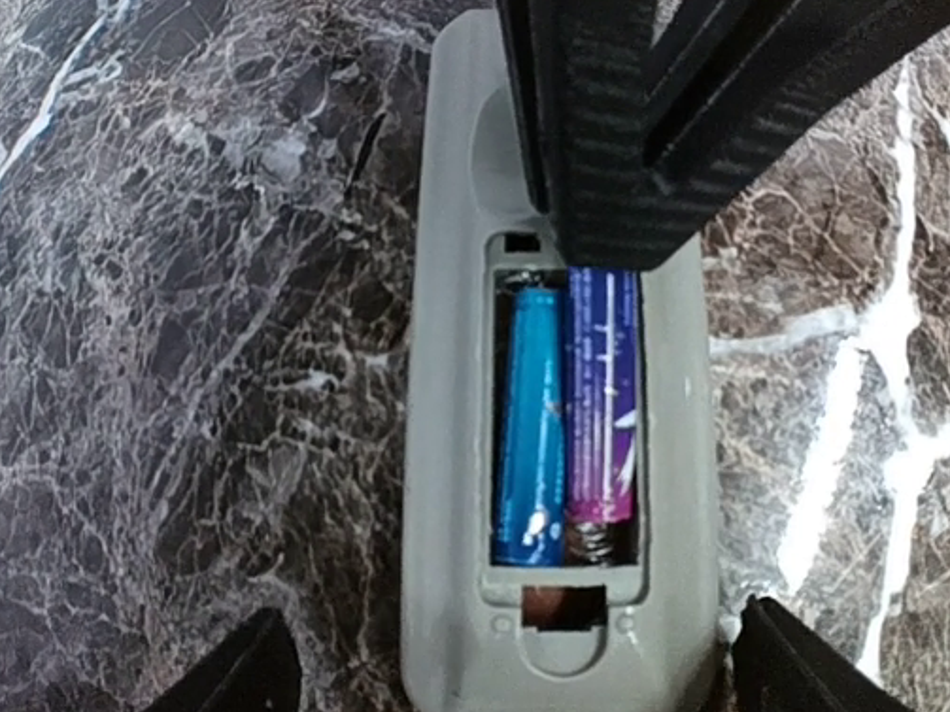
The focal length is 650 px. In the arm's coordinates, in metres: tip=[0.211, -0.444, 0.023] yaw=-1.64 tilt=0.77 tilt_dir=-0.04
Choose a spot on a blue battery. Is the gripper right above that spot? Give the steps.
Blue battery: pixel (529, 533)
Spot straight below the gripper: (518, 642)
Error right in the picture ≈ 0.002 m
Error up in the picture ≈ 0.018 m
Picture right, in the arm's axes = (cos(yaw), sin(yaw)) = (cos(-1.64), sin(-1.64)) = (-0.069, -0.998)
Picture up, in the arm's axes = (-sin(yaw), cos(yaw)) = (0.998, -0.069)
Move = error right × picture right + error up × picture up = 0.002 × (-0.069, -0.998) + 0.018 × (0.998, -0.069) = (0.018, -0.003) m
Goal = tip + move = (0.211, -0.444) + (0.018, -0.003) = (0.229, -0.447) m
Distance to move = √(0.018² + (-0.003)²) = 0.018 m
Lined up (within 0.02 m)? 0.018 < 0.02, so yes
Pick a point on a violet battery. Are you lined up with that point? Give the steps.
Violet battery: pixel (601, 323)
Spot straight below the gripper: (518, 642)
Error right in the picture ≈ 0.014 m
Error up in the picture ≈ 0.048 m
Picture right, in the arm's axes = (cos(yaw), sin(yaw)) = (cos(-1.64), sin(-1.64)) = (-0.069, -0.998)
Picture up, in the arm's axes = (-sin(yaw), cos(yaw)) = (0.998, -0.069)
Move = error right × picture right + error up × picture up = 0.014 × (-0.069, -0.998) + 0.048 × (0.998, -0.069) = (0.047, -0.017) m
Goal = tip + move = (0.211, -0.444) + (0.047, -0.017) = (0.258, -0.461) m
Distance to move = √(0.047² + (-0.017)²) = 0.050 m
Lined up (within 0.02 m)? 0.050 ≥ 0.02, so no
